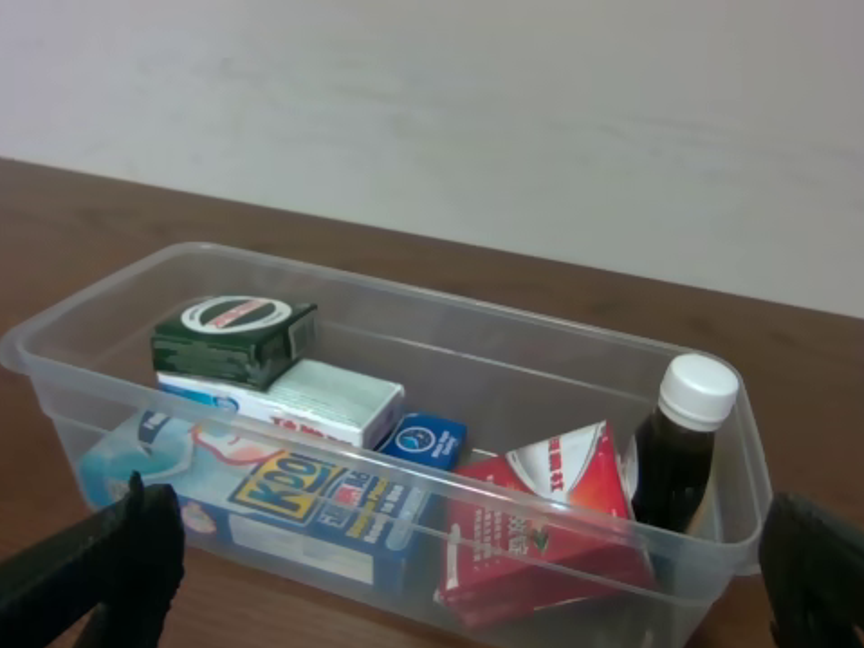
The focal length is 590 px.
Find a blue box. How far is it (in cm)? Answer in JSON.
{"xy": [298, 509], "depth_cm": 23.4}
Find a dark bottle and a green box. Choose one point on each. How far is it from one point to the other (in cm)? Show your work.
Dark bottle: at (684, 450), depth ≈ 25.3 cm
Green box: at (233, 334), depth ≈ 29.3 cm
Difference in the image plane ≈ 21.7 cm
Depth difference = 29.3 − 25.3 = 4.0 cm
Total distance = √(difference in the image plane² + depth difference²) = √(21.7² + 4.0²) = 22.1 cm
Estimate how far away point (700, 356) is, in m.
0.257
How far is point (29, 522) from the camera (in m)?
0.282
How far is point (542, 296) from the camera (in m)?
0.544
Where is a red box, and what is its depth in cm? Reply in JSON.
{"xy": [551, 524], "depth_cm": 20.3}
